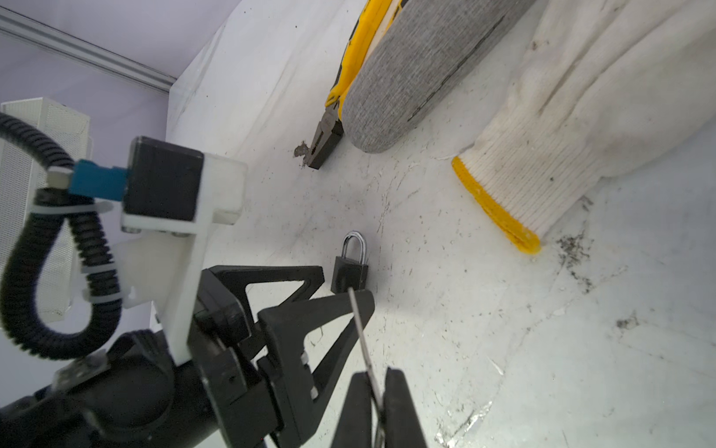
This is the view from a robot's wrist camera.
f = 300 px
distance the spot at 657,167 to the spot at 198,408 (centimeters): 23.1
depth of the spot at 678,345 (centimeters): 11.6
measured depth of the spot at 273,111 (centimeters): 36.5
